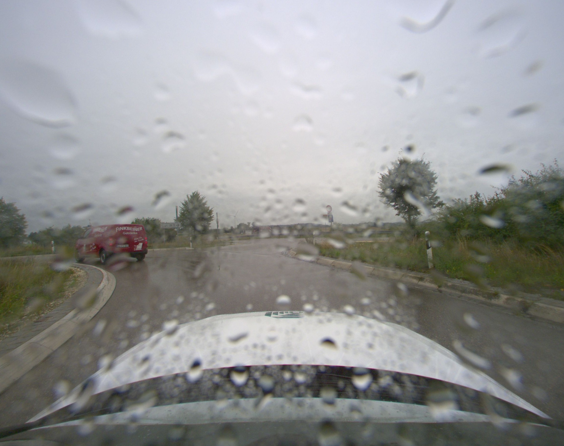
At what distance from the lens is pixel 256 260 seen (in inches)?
432

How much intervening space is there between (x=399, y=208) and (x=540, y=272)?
11.4 meters

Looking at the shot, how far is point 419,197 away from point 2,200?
4031cm

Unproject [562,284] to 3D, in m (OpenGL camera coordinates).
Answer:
(5.39, -1.16, -4.51)

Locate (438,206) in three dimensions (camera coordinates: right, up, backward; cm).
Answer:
(790, 81, -1188)

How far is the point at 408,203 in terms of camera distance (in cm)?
1481

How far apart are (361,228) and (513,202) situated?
2327 centimetres

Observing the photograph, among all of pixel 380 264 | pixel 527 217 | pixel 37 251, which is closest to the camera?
pixel 380 264

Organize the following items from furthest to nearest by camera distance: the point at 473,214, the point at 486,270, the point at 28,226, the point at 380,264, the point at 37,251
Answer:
1. the point at 28,226
2. the point at 37,251
3. the point at 473,214
4. the point at 380,264
5. the point at 486,270

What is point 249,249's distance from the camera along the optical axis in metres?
16.9

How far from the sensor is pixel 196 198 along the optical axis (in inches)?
1116

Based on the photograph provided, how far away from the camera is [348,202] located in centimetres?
1942

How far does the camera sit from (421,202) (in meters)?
15.0

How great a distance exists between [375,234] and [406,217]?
1286cm

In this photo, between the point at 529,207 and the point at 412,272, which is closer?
the point at 412,272

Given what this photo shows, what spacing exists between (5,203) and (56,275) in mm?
29654

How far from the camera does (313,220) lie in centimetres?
2018

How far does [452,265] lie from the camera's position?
6149 mm

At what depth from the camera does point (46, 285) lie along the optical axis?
6279 mm

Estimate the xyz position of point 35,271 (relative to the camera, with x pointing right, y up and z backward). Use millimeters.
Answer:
(-7569, -1477, -7107)

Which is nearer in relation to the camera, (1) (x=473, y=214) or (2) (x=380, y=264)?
(2) (x=380, y=264)

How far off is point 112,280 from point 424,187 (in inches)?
675

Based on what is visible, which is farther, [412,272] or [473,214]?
[473,214]
